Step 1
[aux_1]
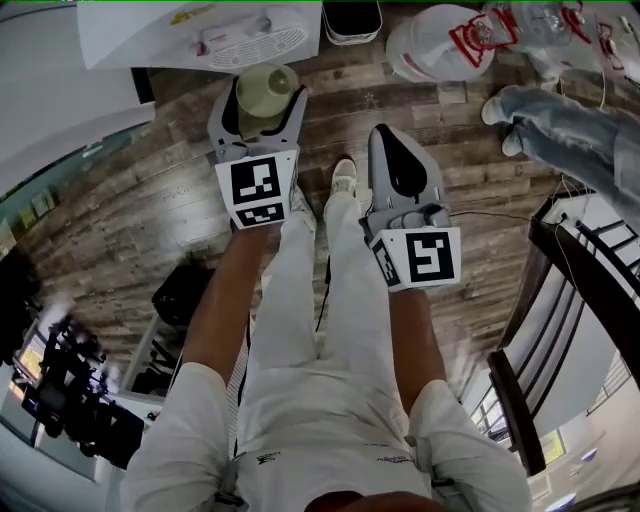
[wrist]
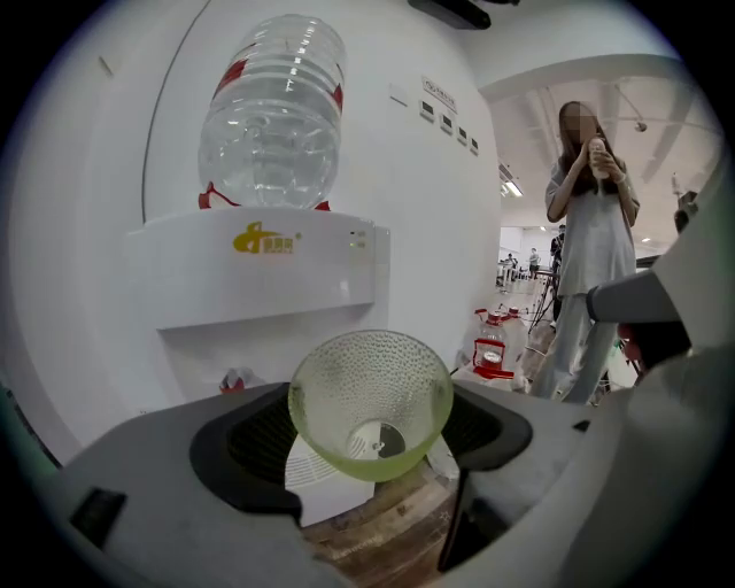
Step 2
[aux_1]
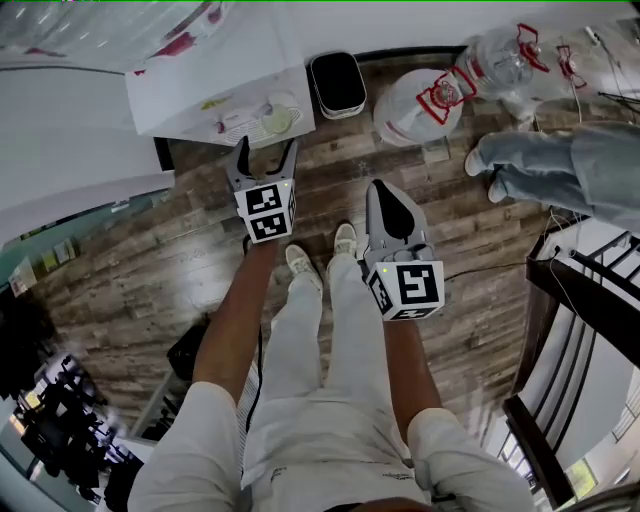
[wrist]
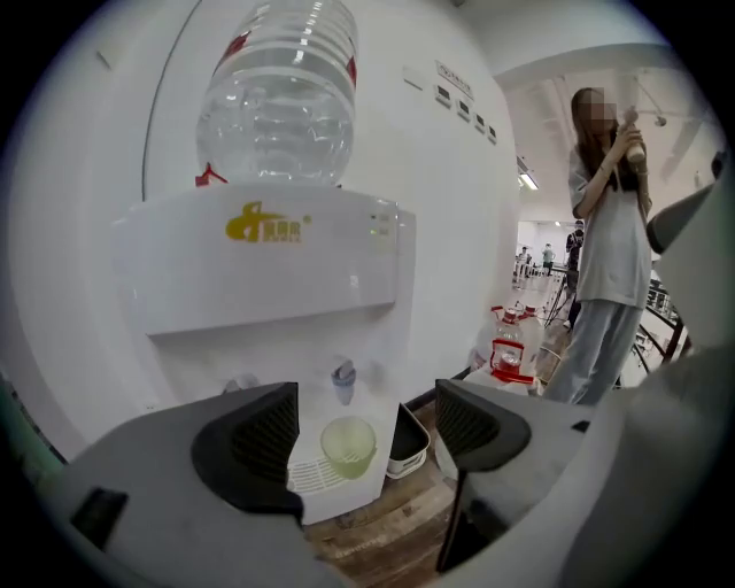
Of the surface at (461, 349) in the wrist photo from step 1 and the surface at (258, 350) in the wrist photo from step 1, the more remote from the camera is the surface at (461, 349) in the wrist photo from step 1.
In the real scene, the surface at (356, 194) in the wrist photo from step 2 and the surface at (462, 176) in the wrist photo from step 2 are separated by 724 mm, point to point.
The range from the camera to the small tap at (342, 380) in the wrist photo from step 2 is 163 mm.
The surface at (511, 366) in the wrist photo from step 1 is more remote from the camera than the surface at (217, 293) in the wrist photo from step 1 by 721 mm.
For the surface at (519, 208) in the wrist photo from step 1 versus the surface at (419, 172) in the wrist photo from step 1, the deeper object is the surface at (519, 208) in the wrist photo from step 1.
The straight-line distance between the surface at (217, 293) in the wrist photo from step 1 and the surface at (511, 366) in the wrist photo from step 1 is 1342 mm.
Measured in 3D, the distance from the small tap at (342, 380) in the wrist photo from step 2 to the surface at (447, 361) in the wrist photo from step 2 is 834 mm.
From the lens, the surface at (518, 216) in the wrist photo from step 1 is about 4267 mm away.
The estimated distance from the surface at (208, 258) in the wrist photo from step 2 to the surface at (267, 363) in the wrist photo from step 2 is 129 mm.
